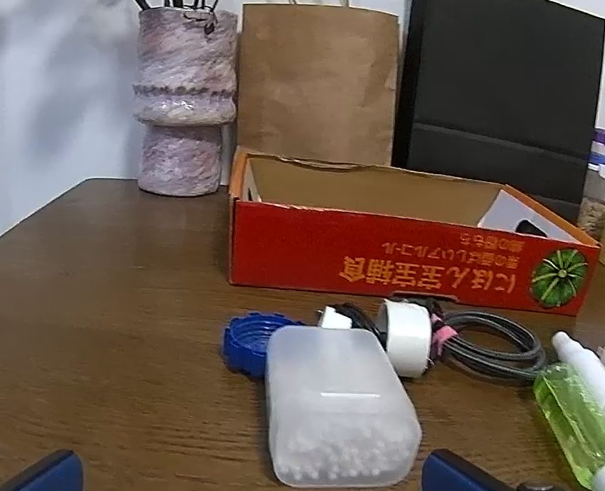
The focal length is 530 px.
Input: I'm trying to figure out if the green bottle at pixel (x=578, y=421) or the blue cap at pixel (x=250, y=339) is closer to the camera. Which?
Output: Looks like the green bottle.
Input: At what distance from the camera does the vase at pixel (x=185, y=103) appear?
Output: The depth is 626mm.
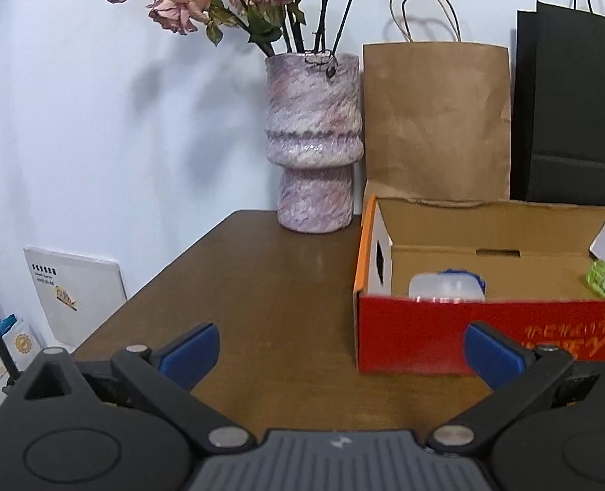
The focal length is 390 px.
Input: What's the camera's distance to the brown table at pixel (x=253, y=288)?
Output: The camera is 406mm from the brown table at pixel (x=253, y=288).
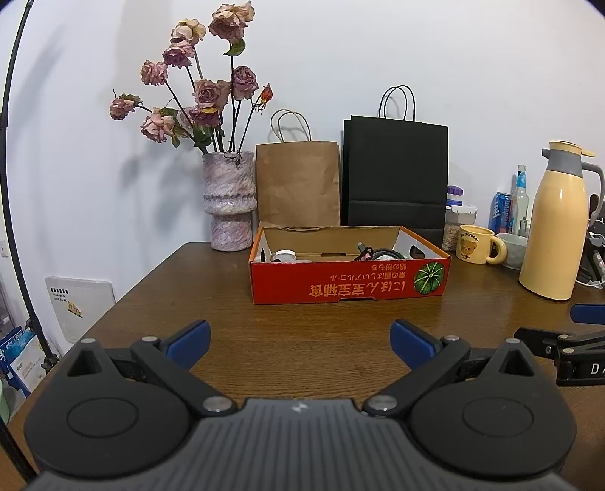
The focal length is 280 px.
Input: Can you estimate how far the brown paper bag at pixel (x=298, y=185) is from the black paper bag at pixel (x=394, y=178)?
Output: Best guess: 237mm.
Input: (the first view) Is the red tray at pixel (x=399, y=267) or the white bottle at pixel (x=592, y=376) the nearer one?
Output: The nearer one is the white bottle.
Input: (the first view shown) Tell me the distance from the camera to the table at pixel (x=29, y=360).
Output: Its depth is about 294mm.
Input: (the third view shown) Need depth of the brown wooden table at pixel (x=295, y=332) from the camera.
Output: Estimated at 367mm.
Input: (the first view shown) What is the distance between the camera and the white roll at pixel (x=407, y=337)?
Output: Roughly 307mm from the viewpoint.
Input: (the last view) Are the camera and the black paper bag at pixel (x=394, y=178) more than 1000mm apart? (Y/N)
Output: N
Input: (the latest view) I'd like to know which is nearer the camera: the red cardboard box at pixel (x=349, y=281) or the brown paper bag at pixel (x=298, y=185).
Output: The red cardboard box sits closer.
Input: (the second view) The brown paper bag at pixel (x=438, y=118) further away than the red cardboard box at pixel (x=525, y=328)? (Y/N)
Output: Y
